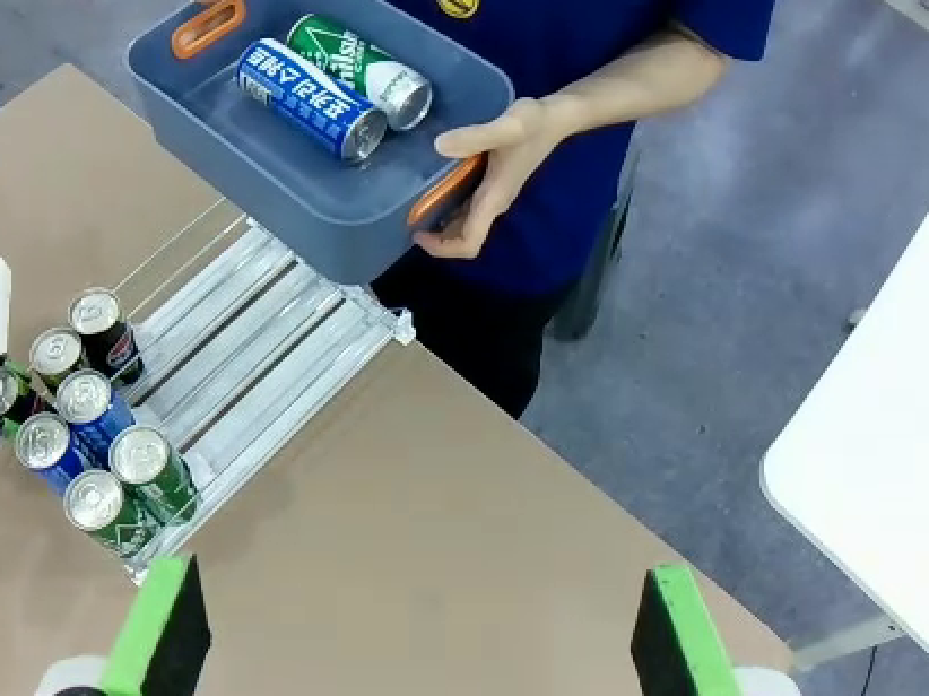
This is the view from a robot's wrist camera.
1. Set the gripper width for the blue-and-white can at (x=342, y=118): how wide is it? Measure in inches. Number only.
1.9
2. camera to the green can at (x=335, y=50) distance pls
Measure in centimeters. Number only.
65.1
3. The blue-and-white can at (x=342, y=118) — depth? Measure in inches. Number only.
24.1
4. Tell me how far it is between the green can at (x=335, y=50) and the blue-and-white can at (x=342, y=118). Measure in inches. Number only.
3.3
